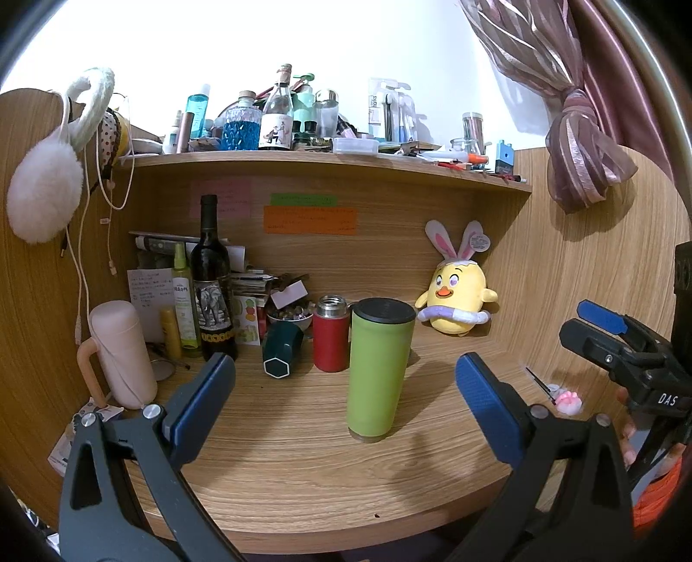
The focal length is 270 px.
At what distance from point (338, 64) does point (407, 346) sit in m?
0.650

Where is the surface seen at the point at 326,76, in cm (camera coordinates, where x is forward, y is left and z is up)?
(50.1, 4.8, 49.2)

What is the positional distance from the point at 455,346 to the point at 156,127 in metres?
0.895

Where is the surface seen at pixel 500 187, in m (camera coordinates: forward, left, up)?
(0.451, -0.314, 0.188)

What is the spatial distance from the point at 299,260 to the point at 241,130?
33.1 centimetres

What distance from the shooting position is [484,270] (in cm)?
61.1

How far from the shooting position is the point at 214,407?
8.1cm

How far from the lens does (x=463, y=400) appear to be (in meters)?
0.371

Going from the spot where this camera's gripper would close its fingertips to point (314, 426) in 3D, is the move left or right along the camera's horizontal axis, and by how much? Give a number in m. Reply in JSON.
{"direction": "left", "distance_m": 0.043}

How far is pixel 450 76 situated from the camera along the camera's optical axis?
21.41 inches

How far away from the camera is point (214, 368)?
3.51 inches

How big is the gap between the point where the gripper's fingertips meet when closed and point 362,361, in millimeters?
145

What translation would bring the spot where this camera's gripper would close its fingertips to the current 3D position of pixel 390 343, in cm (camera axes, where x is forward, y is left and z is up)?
(11.9, -4.3, -2.7)

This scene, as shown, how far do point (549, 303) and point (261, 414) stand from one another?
21.31 inches

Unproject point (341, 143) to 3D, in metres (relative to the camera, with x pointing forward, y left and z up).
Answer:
(0.331, 0.006, 0.187)

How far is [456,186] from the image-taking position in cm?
53.7

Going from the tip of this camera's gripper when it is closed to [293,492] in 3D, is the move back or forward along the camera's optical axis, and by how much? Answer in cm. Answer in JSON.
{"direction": "forward", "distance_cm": 8.3}

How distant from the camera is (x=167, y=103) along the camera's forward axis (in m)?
0.434

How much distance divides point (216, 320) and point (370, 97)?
1.814 ft

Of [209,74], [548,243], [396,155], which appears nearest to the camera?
[396,155]

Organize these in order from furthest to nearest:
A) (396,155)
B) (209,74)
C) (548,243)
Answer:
1. (209,74)
2. (548,243)
3. (396,155)

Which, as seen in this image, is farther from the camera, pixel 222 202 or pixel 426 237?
pixel 426 237

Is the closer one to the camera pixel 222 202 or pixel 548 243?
pixel 548 243

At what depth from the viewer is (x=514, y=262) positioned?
1.645 ft

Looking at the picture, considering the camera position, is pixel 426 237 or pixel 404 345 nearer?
pixel 404 345

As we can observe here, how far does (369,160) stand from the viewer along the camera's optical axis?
359 mm

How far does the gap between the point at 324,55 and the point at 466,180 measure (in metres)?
0.469
